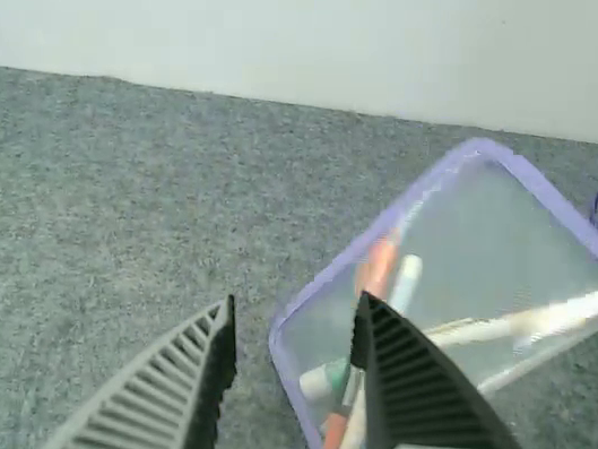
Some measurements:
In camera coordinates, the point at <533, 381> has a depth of 41.6 centimeters.
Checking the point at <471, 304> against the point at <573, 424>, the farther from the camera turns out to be the point at <573, 424>.
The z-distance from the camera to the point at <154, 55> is 51.2 centimeters.
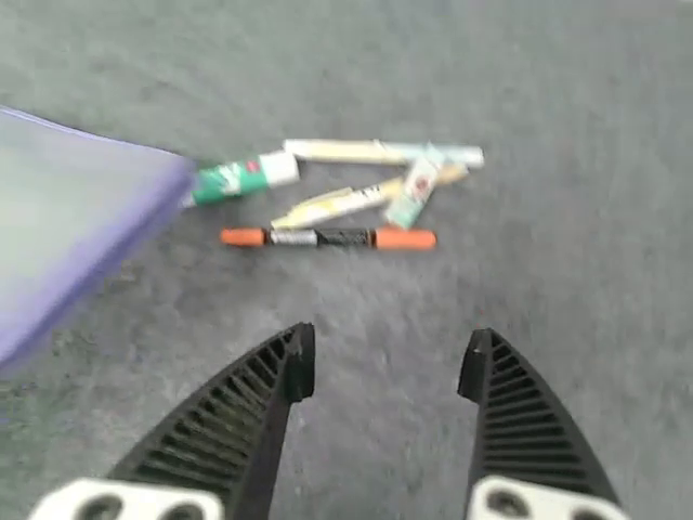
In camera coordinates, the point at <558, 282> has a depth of 34.2 centimeters.
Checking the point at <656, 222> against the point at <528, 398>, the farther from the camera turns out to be the point at <656, 222>.
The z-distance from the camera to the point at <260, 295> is 31.2 centimeters.
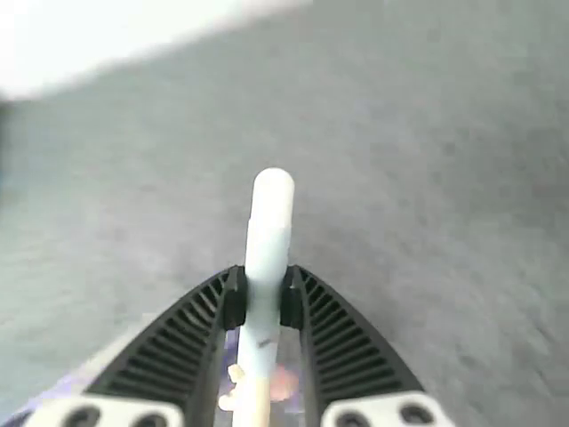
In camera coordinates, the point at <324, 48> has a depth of 39.6 centimeters.
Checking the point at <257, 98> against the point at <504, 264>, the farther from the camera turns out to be the point at <257, 98>.
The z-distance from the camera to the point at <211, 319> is 10.6 centimeters.
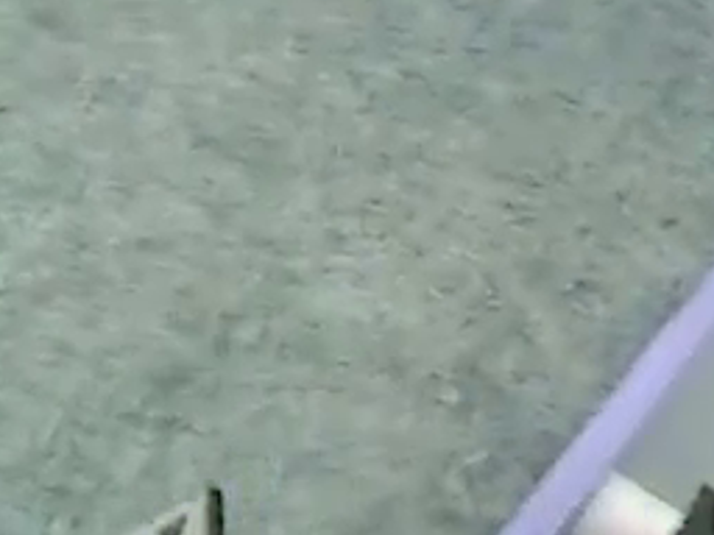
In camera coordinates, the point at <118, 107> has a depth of 36.4 centimeters.
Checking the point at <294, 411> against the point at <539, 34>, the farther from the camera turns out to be the point at <539, 34>.
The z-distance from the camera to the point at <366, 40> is 39.1 centimeters.
